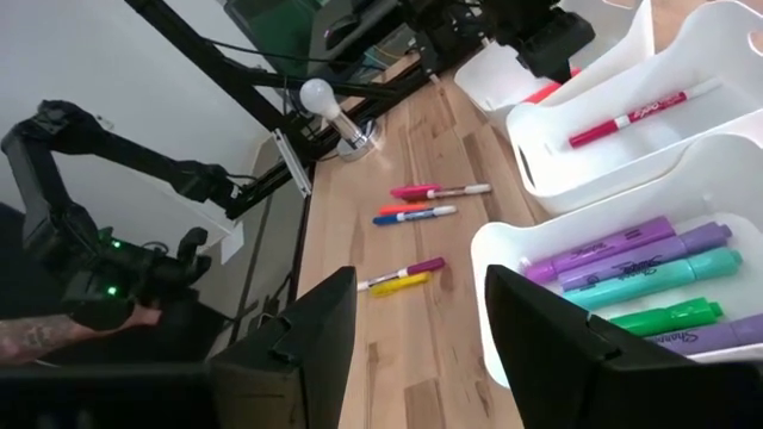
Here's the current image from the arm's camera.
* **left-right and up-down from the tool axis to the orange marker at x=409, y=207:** right by 1.7 cm / down by 12.1 cm
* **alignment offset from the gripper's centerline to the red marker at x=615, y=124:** right by 21.8 cm / up by 0.4 cm
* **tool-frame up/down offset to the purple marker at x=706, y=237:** down by 5.7 cm
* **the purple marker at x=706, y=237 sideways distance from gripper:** right by 21.6 cm
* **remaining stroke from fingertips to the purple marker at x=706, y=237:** 15.6 cm
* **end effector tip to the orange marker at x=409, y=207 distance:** 41.8 cm
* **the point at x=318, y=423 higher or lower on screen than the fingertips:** lower
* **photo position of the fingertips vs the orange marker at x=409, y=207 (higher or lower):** lower
